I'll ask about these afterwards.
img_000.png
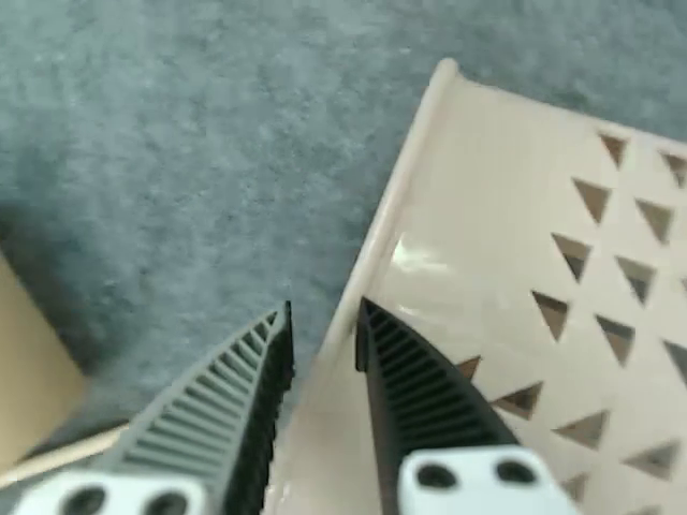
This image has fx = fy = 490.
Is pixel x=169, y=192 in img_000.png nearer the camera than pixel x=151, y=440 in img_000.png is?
nope
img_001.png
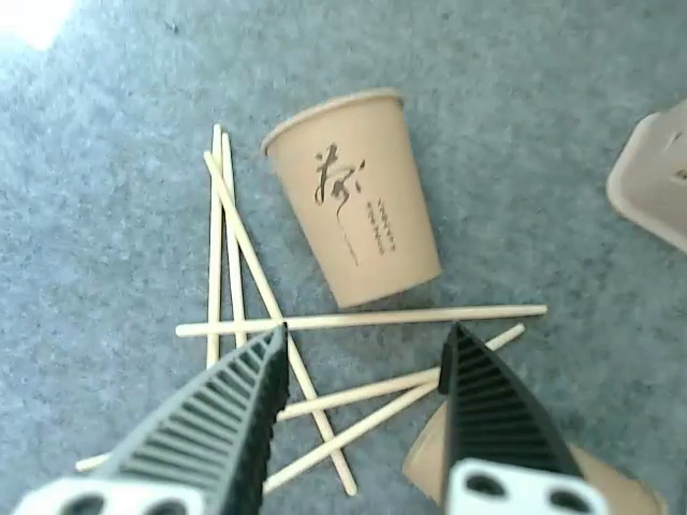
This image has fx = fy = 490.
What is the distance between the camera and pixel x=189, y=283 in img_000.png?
roughly 17.1 centimetres
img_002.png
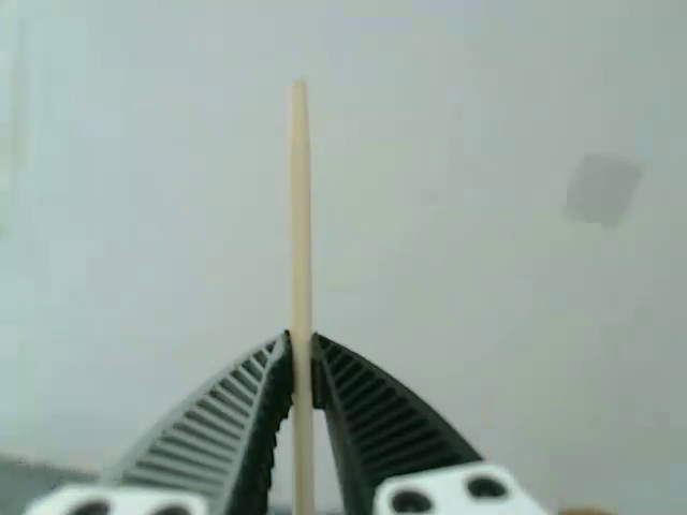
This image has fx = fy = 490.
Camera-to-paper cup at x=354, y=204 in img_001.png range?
roughly 18.4 centimetres
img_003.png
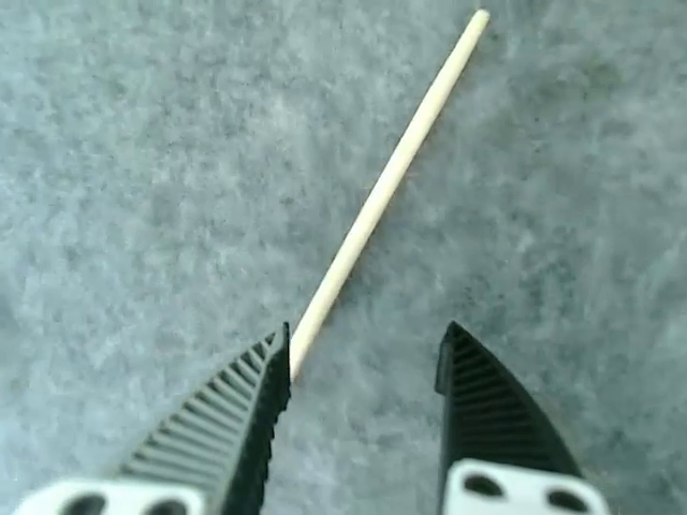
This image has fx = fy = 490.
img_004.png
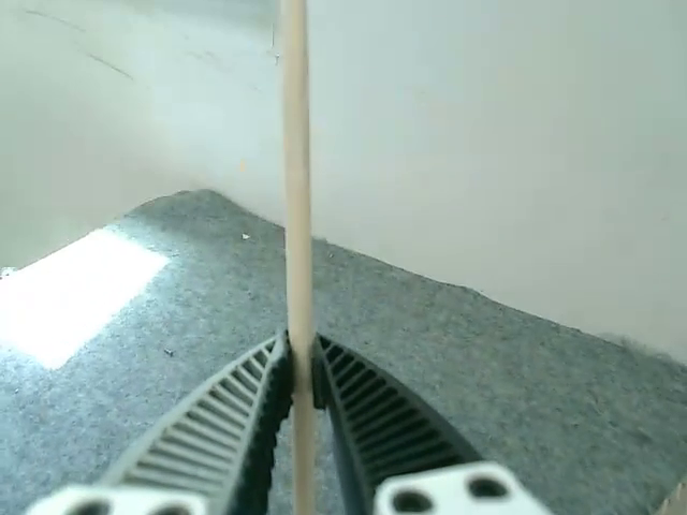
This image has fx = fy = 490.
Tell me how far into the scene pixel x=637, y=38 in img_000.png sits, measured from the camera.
roughly 18.9 centimetres
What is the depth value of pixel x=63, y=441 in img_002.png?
roughly 47.4 centimetres
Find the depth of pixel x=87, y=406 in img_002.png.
roughly 47.0 centimetres
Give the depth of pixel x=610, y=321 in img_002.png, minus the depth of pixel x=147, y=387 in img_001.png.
21.8 centimetres
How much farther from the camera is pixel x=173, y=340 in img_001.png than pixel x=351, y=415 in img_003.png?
6.5 centimetres
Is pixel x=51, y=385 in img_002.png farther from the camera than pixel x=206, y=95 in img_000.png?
yep
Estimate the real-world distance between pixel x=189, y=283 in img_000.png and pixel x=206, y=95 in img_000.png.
roughly 6.6 centimetres
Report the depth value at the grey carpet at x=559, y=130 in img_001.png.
roughly 24.3 centimetres
